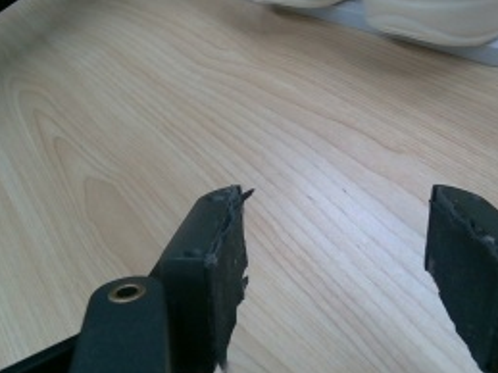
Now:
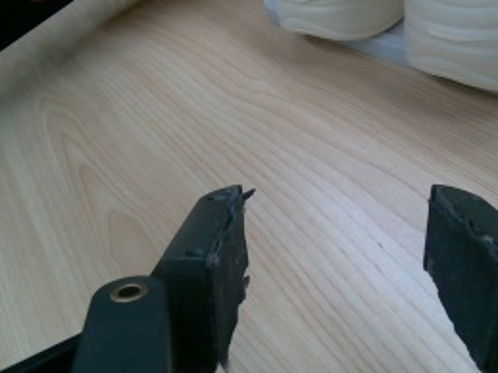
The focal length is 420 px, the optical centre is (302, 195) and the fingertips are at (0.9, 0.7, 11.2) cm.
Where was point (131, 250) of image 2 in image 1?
[108, 212]
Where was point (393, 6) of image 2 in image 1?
out of view
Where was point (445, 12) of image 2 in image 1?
out of view
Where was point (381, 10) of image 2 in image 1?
out of view
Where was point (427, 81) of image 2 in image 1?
[385, 43]
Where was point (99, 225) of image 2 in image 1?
[74, 191]
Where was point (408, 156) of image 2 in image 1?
[369, 111]
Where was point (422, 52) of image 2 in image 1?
[379, 12]
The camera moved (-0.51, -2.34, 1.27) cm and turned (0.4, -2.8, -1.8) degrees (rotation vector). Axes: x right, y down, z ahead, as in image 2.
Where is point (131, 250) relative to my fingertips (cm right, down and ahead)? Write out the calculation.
Match in image 1: (108, 212)
Lens distortion: small
Corrected for the turn = (108, 212) rotated by (-0.4, 2.8, 1.8) degrees = (132, 209)
Shift in y = 209 - 250 = -41 px
Pixels from centre = 209 - 195 = 14 px
Depth = (focal length * move down - pixels from centre * move ahead) / shift = (420 * (-2.34) - 14 * 1.27) / (-41) = (-982.8 - 17.78) / (-41) = -1000.58 / (-41) = 24.4 cm
Right of the camera = (x - centre x) * depth / focal length = (131 - 302) * 24.4 / 420 = -9.9 cm
Down from the camera = (y - centre y) * depth / focal length = (250 - 195) * 24.4 / 420 = 3.2 cm
From the fingertips = (right, down, depth) - fingertips = (-9.9, 3.2, 24.4) - (0.9, 0.7, 11.2) = (-10.8, 2.5, 13.2) cm
Is that point where the fingertips would close? no
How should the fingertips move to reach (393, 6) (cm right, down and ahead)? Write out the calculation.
Match in image 1: out of view, so can't triangulate
Depth by eye ≈ 24.4 cm
Right of the camera = (x - centre x) * depth / focal length = (393 - 302) * 24.4 / 420 = 5.3 cm
Down from the camera = (y - centre y) * depth / focal length = (6 - 195) * 24.4 / 420 = -11.0 cm
From the fingertips = (right, down, depth) - fingertips = (5.3, -11.0, 24.4) - (0.9, 0.7, 11.2) = (4.4, -11.7, 13.2) cm
Is that point where the fingertips would close? no
